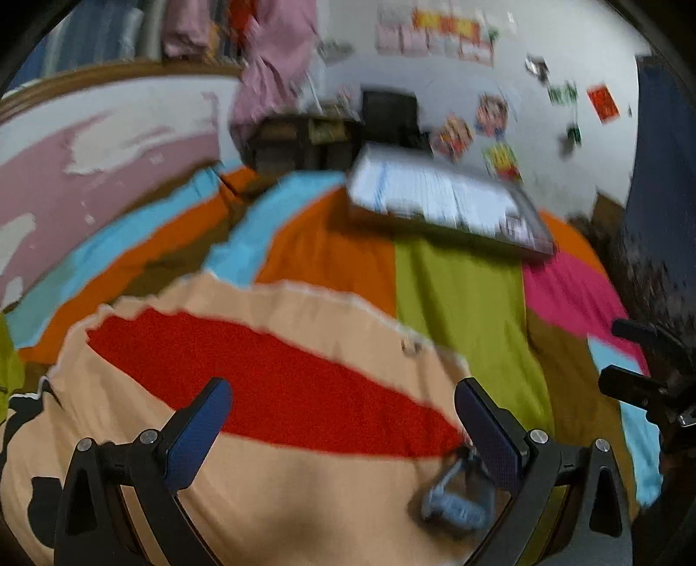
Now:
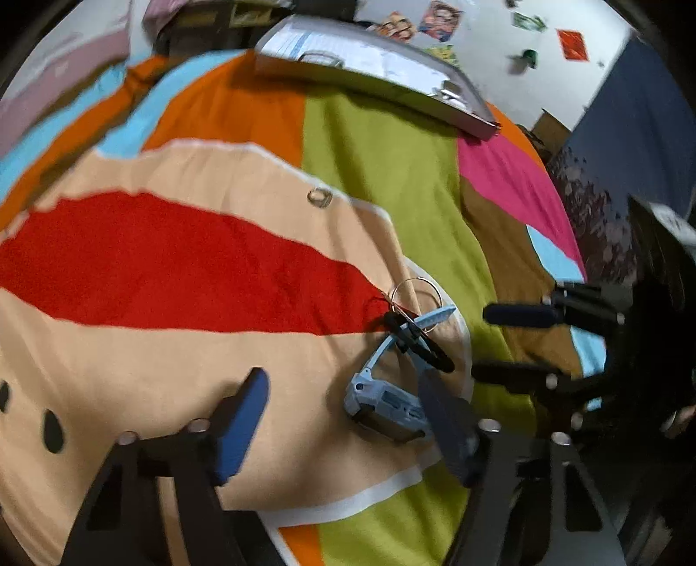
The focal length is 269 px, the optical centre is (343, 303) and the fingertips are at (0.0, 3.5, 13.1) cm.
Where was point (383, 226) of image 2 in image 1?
[461, 372]
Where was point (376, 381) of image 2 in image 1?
[447, 494]
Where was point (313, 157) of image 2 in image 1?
[405, 308]
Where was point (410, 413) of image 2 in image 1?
[468, 516]
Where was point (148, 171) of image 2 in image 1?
[266, 309]
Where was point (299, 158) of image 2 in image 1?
[393, 310]
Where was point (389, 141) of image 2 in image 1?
[467, 286]
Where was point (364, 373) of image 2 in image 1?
[438, 488]
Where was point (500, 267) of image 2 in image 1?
[559, 389]
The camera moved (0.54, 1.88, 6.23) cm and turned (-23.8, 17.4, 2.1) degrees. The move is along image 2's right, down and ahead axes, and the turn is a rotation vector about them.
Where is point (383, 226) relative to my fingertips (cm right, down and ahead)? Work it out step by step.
In image 1: (461, 372)
Lens distortion: too large to triangulate
Depth by eye ~ 21.8 cm
Right of the camera ~ 3.3 cm
Down from the camera ~ -6.5 cm
Offset = (right, down, depth) - fingertips = (3.3, -6.5, 21.8) - (0.0, 3.5, 13.1) = (3.3, -10.0, 8.7) cm
Between the fingers? no
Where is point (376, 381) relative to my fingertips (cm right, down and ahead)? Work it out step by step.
In image 1: (447, 494)
Lens distortion: too large to triangulate
Depth by eye ~ 13.4 cm
Right of the camera = (x - centre x) * depth / focal length = (376 - 343) * 13.4 / 269 = 1.6 cm
Down from the camera = (y - centre y) * depth / focal length = (381 - 303) * 13.4 / 269 = 3.9 cm
Offset = (right, down, depth) - fingertips = (1.6, 3.9, 13.4) - (0.0, 3.5, 13.1) = (1.6, 0.4, 0.3) cm
Between the fingers? yes
